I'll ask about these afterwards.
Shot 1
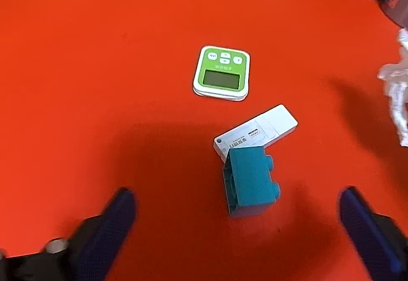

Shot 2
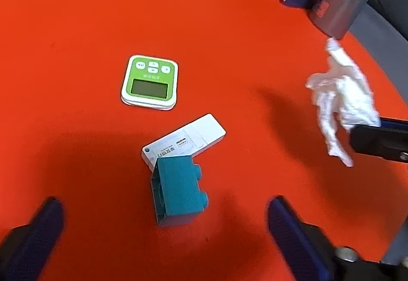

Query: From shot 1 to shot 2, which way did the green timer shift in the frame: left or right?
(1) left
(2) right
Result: (1)
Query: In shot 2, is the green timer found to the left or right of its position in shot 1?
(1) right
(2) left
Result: (2)
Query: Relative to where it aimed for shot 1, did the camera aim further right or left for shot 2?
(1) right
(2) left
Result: (1)
